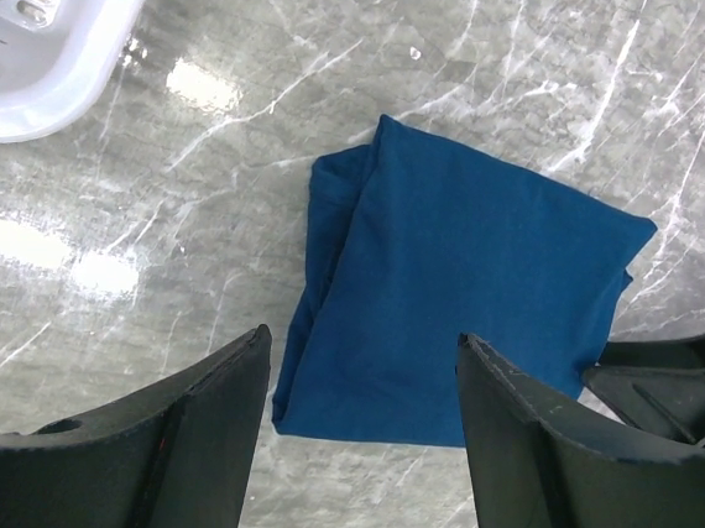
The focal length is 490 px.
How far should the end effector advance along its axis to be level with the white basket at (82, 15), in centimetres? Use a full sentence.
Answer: Along where the gripper points, the separation between its tips and the white basket is 7.7 centimetres.
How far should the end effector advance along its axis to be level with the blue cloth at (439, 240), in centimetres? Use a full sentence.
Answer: Along where the gripper points, the separation between its tips and the blue cloth is 13.3 centimetres.
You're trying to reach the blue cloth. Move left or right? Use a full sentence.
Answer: The blue cloth is positioned to the gripper's right.
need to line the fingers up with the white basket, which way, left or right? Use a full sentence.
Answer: Measured against the claw, the white basket lies left.
